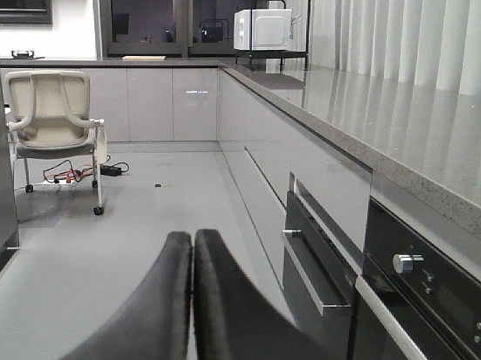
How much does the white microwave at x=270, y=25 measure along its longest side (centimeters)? approx. 37 centimetres
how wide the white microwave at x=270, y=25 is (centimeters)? approx. 25 centimetres
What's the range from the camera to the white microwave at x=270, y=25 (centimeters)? approx. 270 centimetres
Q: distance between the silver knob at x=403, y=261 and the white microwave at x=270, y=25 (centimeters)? approx. 222 centimetres
